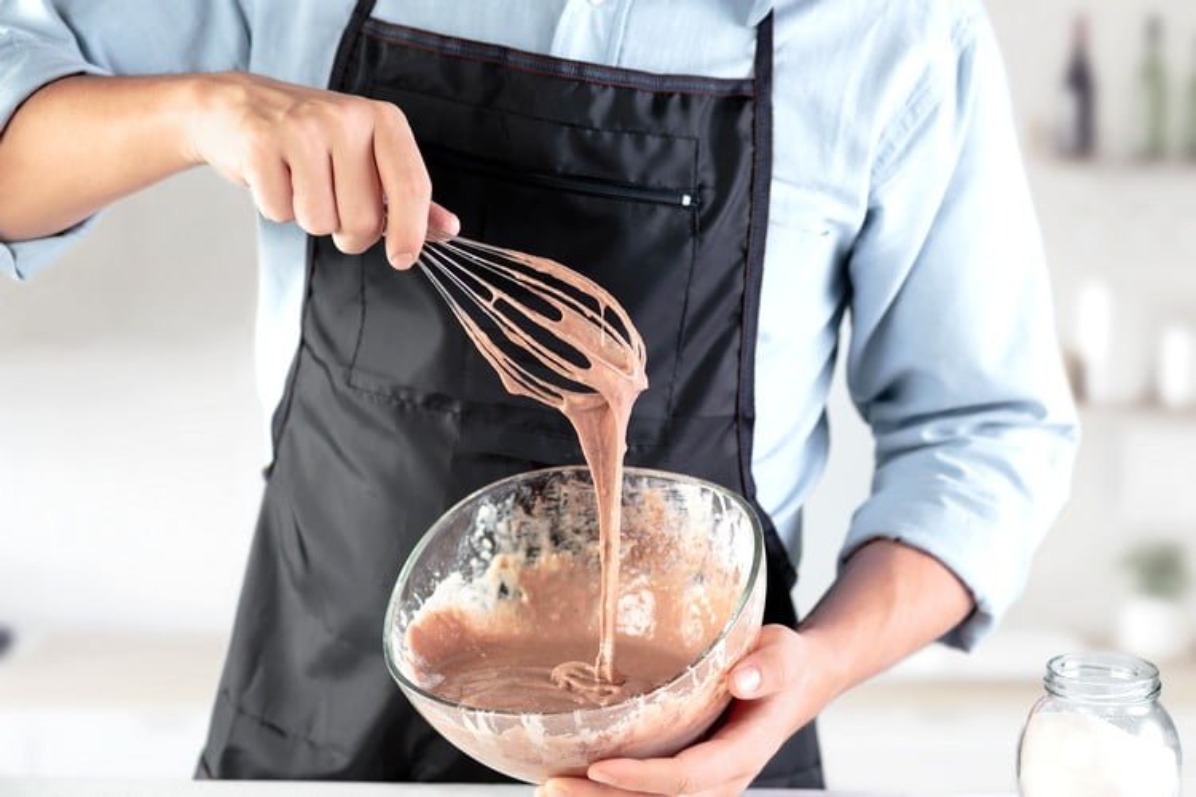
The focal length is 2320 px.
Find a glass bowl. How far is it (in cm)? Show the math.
Location: (651, 553)
Edge pixels: (386, 652), (763, 573)
Size in the image = sqrt((763 - 386)**2 + (652 - 573)**2) = 385 px
Actual size ~ 20.4 cm
Depth = focal length * actual size / size in the image = 2320 * 20.4 / 385 = 122.9 cm
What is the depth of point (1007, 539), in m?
1.43
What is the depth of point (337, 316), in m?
1.43
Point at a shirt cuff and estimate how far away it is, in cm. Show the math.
Location: (954, 550)
Edge pixels: (866, 502), (1019, 593)
Size in the image = sqrt((1019 - 866)**2 + (593 - 502)**2) = 178 px
Actual size ~ 10.9 cm
Depth = focal length * actual size / size in the image = 2320 * 10.9 / 178 = 142.1 cm
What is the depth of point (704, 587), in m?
1.24
